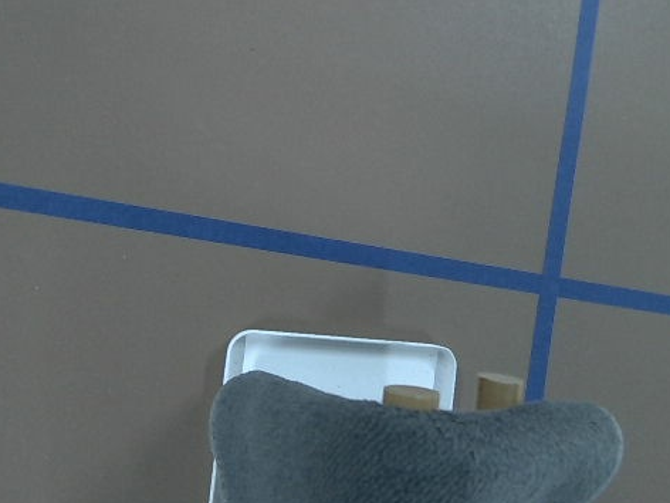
the point at x=510, y=103 observed depth (inches) ... 12.7
depth to the point at x=430, y=426 (inches) ... 6.2
distant one of the point at x=351, y=499, the point at x=54, y=157 ... point at x=54, y=157
